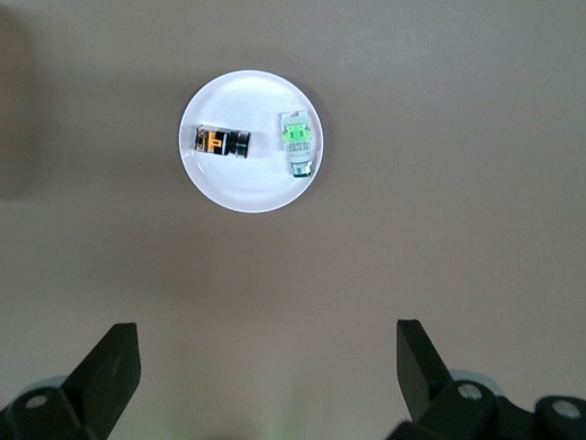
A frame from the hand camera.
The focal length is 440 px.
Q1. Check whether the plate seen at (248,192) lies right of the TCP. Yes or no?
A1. no

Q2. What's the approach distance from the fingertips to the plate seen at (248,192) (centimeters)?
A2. 42.6 cm

